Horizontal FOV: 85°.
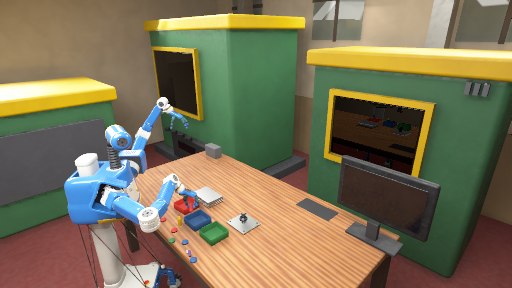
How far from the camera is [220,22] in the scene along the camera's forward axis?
3068mm

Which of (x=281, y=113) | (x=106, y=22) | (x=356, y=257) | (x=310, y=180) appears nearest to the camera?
(x=356, y=257)

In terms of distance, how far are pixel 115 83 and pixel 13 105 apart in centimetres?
221.3

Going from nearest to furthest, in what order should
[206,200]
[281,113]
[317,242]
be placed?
[317,242] → [206,200] → [281,113]

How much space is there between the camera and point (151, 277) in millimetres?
2080

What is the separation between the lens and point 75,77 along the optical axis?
13.247ft

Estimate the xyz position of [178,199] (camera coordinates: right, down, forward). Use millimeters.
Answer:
(-618, 442, 2249)

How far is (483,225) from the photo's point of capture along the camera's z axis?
123.08 inches

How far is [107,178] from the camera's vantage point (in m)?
1.573

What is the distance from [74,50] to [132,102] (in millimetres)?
1175

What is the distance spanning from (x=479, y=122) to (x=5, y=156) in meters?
4.120

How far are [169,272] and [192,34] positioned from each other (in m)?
2.756

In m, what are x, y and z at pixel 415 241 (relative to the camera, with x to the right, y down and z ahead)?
(1.438, 0.879, 2.545)

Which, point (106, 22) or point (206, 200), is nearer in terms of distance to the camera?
point (206, 200)

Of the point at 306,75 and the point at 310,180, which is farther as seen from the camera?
the point at 306,75

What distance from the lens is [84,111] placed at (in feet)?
10.452

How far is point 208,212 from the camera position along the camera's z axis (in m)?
2.082

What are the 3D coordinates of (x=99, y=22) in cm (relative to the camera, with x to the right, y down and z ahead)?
(-245.6, -190.7, 442.9)

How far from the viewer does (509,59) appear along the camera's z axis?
5.779 feet

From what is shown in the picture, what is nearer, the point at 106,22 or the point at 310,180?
the point at 310,180

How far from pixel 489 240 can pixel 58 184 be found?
15.262 feet

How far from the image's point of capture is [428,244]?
246.6 cm

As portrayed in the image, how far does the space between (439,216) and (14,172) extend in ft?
13.167
